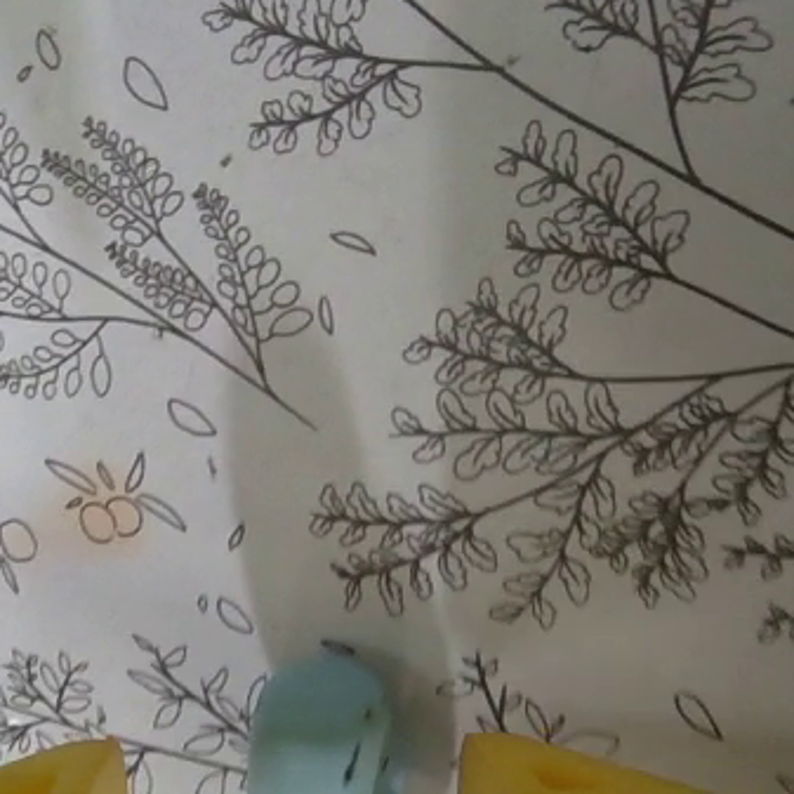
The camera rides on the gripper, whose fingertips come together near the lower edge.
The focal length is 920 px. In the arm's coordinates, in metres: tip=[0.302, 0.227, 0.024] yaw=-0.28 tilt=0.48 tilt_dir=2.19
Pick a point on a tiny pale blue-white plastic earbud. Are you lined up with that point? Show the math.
Tiny pale blue-white plastic earbud: at (326, 773)
Going straight down, the gripper lands at: (300, 771)
Gap right in the image ~ 0.002 m
Gap up in the image ~ 0.001 m
Image right, in the arm's axes = (cos(yaw), sin(yaw)) = (cos(-0.28), sin(-0.28)) = (0.961, -0.276)
Image up, in the arm's axes = (-sin(yaw), cos(yaw)) = (0.276, 0.961)
Move = gap right * image right + gap up * image up = 0.002 * (0.961, -0.276) + 0.001 * (0.276, 0.961) = (0.002, 0.000) m
New position = tip + move = (0.302, 0.227) + (0.002, 0.000) = (0.304, 0.227) m
Length of the move = sqrt(0.002**2 + 0.000**2) = 0.002 m
Lined up (within 0.02 m)? 0.002 < 0.02, so yes
